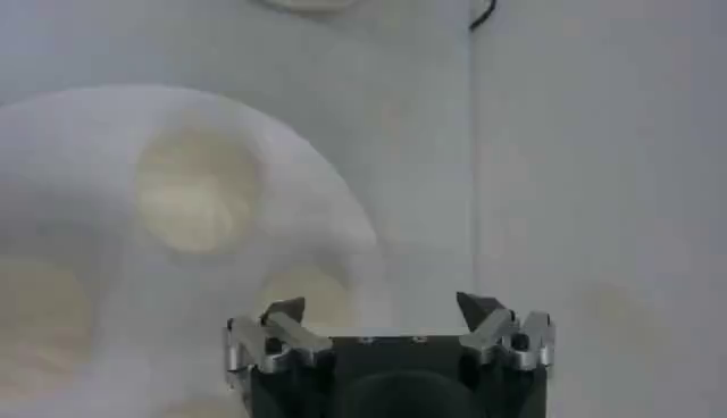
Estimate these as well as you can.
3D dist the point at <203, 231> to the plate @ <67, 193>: 81 millimetres.
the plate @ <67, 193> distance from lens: 221 millimetres.
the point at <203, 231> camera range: 264 millimetres.
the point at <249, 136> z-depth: 279 millimetres.
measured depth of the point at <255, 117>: 280 millimetres.
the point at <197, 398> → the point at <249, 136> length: 186 millimetres.
